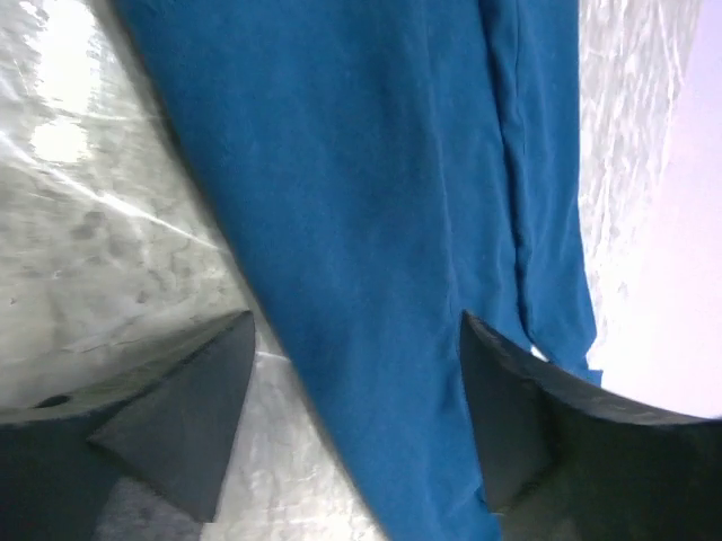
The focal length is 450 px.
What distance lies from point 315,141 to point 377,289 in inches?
2.67

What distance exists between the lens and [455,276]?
231 millimetres

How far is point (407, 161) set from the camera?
0.18 metres

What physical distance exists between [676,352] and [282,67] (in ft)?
1.76

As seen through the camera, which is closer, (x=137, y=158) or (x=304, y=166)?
(x=137, y=158)

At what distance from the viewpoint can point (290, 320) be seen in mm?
159

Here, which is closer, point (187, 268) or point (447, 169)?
point (187, 268)

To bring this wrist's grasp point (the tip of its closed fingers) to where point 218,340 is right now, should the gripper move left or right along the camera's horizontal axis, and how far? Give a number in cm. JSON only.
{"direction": "left", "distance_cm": 3.4}

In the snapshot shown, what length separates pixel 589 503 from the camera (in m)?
0.06

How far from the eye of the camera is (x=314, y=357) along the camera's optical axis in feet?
0.56

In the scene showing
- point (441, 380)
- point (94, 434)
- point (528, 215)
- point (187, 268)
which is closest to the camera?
point (94, 434)

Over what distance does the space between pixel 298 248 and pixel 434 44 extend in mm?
107

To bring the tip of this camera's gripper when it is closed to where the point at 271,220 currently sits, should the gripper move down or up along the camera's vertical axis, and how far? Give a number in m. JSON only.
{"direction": "up", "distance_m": 0.034}

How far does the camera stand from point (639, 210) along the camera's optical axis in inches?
18.29

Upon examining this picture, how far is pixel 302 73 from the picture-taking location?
0.465ft

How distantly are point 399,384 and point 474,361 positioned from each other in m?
0.10

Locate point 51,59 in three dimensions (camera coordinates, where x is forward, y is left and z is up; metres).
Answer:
(0.101, 0.073, 0.048)

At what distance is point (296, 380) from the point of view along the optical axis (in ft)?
0.57

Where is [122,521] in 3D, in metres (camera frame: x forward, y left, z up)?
(0.073, 0.041, -0.042)

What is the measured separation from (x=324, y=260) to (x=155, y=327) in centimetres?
6.1

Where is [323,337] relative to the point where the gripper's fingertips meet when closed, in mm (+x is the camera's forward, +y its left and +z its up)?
(23, 13, -8)

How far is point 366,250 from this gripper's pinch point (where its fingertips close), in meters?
0.04

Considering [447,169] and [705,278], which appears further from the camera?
[705,278]

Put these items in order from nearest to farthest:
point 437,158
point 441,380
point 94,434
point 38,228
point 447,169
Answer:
point 94,434, point 38,228, point 437,158, point 447,169, point 441,380

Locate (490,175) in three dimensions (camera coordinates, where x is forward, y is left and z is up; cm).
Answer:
(23.6, -6.4, 5.0)

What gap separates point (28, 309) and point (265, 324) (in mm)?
70

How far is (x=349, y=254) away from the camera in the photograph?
0.567 ft
